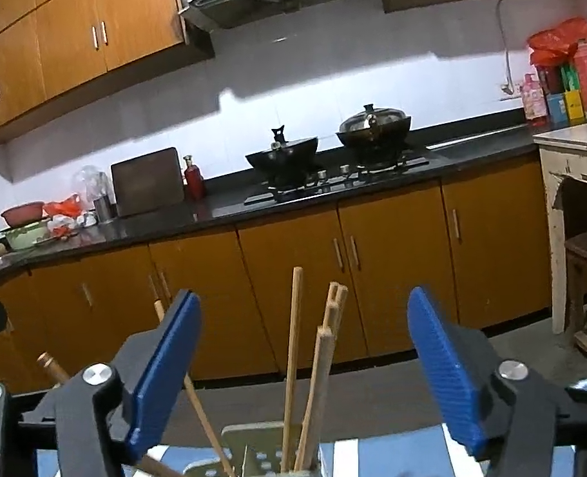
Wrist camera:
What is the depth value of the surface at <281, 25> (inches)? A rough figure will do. roughly 69 inches
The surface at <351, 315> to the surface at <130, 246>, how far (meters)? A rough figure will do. roughly 0.92 meters
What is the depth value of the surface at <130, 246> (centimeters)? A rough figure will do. roughly 152 centimeters
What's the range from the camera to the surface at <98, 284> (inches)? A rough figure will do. roughly 63 inches
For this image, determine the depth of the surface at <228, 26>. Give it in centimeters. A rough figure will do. roughly 172 centimeters
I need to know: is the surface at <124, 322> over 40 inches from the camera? yep
